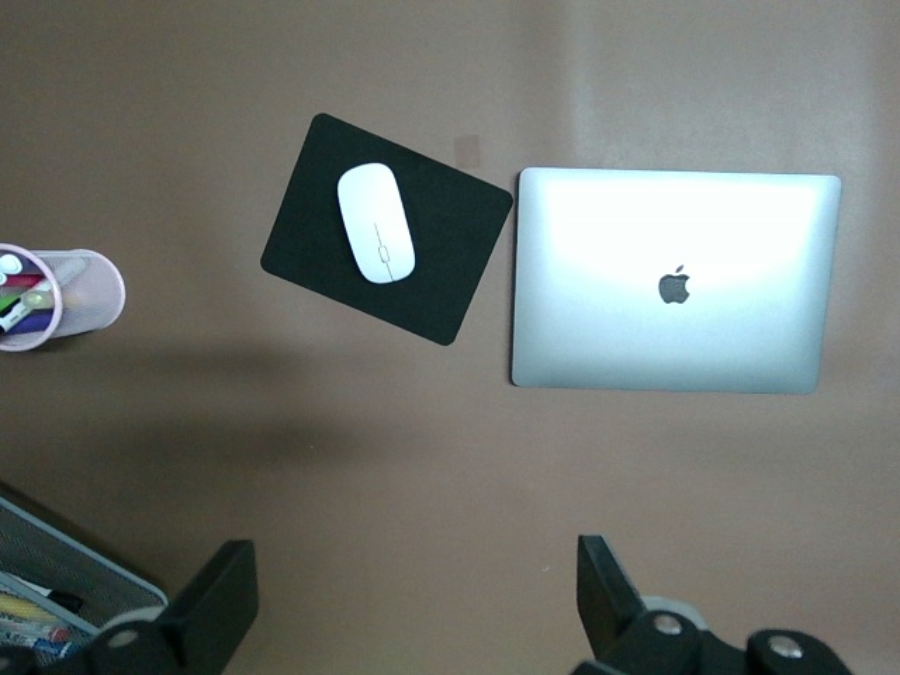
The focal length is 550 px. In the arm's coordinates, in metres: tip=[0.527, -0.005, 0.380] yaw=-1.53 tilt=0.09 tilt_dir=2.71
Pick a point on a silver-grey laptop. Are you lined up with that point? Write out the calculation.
Silver-grey laptop: at (664, 280)
Spot straight below the gripper: (459, 342)
Error right in the image ≈ 0.199 m
Error up in the image ≈ 0.058 m
Image right, in the arm's axes = (cos(yaw), sin(yaw)) = (cos(-1.53), sin(-1.53)) = (0.041, -0.999)
Image up, in the arm's axes = (-sin(yaw), cos(yaw)) = (0.999, 0.041)
Move = error right * image right + error up * image up = 0.199 * (0.041, -0.999) + 0.058 * (0.999, 0.041) = (0.066, -0.196) m
Goal = tip + move = (0.527, -0.005) + (0.066, -0.196) = (0.593, -0.201) m
Distance to move = sqrt(0.066^2 + (-0.196)^2) = 0.207 m
Lined up (within 0.02 m)? 0.207 >= 0.02, so no
